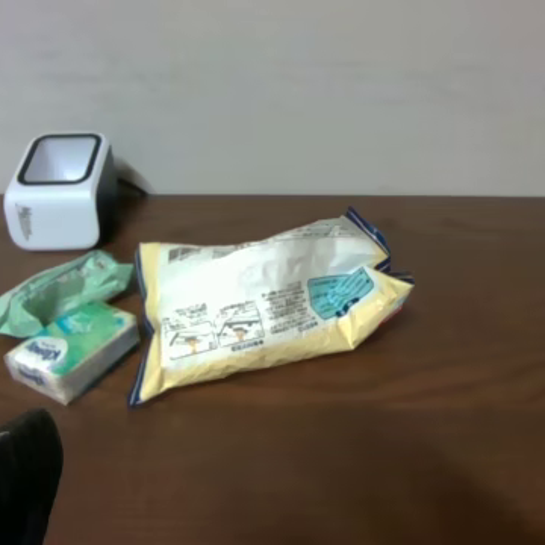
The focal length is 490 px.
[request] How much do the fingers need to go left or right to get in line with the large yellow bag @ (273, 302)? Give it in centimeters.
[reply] Measured left/right from the fingertips, the large yellow bag @ (273, 302) sits 2.0 centimeters left.
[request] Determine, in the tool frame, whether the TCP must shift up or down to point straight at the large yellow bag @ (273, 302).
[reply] In the gripper's own frame, pointing straight at the large yellow bag @ (273, 302) requires the gripper to move down.
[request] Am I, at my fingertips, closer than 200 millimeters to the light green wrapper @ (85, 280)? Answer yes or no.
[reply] No.
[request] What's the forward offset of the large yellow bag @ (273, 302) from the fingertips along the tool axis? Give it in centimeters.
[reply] Depth-wise, along the approach, the large yellow bag @ (273, 302) lies in front of the fingers by 22.1 centimeters.
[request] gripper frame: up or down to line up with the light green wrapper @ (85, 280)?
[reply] In the gripper's own frame, pointing straight at the light green wrapper @ (85, 280) requires the gripper to move down.
